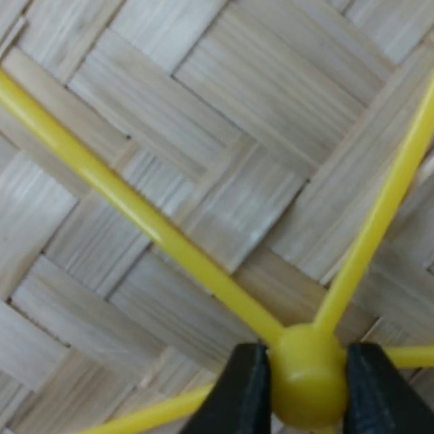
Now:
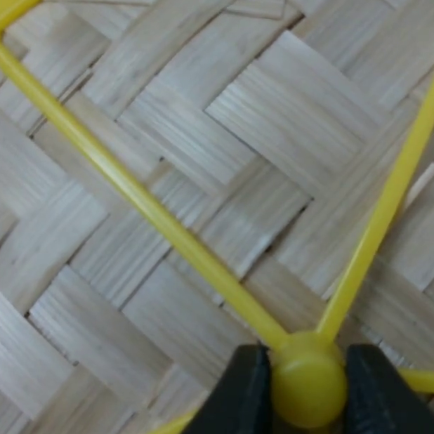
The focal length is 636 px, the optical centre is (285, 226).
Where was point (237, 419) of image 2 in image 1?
on the gripper
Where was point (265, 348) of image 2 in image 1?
on the gripper
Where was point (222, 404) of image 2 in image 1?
on the gripper
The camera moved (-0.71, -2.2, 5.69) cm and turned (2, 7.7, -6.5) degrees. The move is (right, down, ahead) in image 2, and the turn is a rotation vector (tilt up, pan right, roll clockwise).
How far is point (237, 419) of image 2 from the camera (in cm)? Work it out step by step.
Match in image 1: it moves with the camera, so can't triangulate
Depth: about 8.8 cm
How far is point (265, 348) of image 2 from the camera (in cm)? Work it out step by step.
Match in image 1: it moves with the camera, so can't triangulate
Depth: about 11.3 cm
